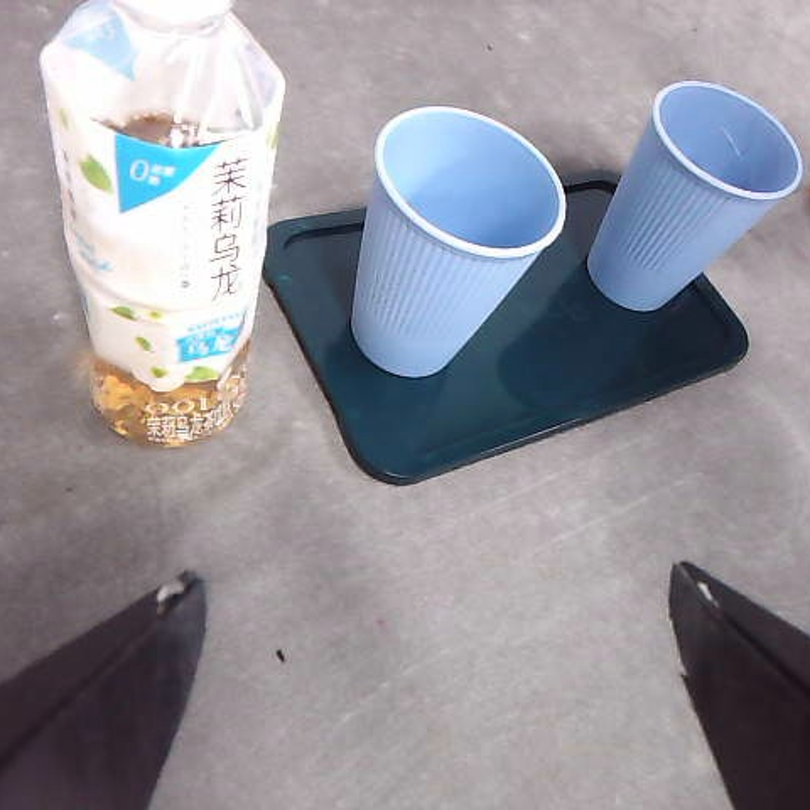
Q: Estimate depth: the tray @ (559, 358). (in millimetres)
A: 421 millimetres
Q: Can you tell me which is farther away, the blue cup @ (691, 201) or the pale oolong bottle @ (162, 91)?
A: The blue cup
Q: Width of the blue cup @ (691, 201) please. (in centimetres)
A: 7.1 centimetres
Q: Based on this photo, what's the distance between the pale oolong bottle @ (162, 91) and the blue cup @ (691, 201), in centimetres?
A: 26.8 centimetres
